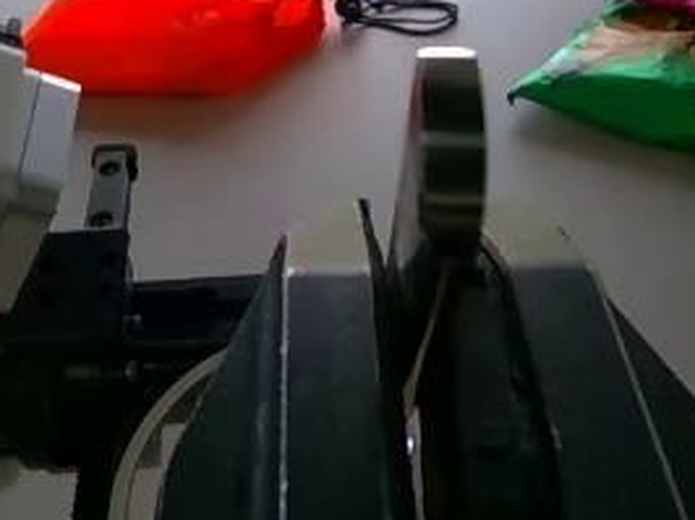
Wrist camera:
**Question:** How far is the spot at pixel [450, 304] from me, looking through this camera (centimeters)?
**Answer:** Approximately 7.7 centimetres.

**Question:** what is distance of the spot at pixel [581, 43] to the camera
(in centimeters)
**Answer:** Approximately 52.5 centimetres.

**Question:** I need the actual distance from the spot at pixel [427, 37] to the spot at pixel [32, 293], not the on-screen one. (in centimeters)
**Answer:** Approximately 39.0 centimetres.

**Question:** depth from camera for the spot at pixel [32, 293]
(in centimeters)
**Answer:** Approximately 24.8 centimetres.

